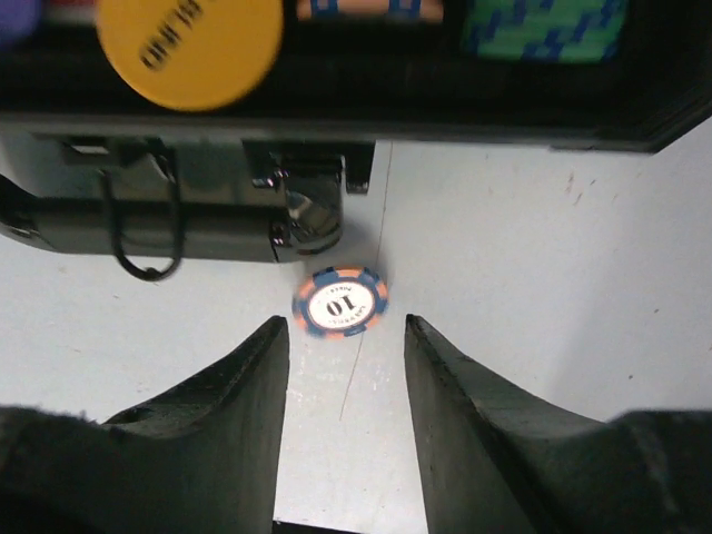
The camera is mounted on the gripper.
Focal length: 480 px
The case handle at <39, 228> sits 172 mm from the camera.
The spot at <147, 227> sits 169 mm from the camera.
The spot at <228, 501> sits 74 mm from the camera.
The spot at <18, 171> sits 186 mm from the camera.
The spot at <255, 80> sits 121 mm from the camera.
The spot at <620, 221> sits 184 mm from the camera.
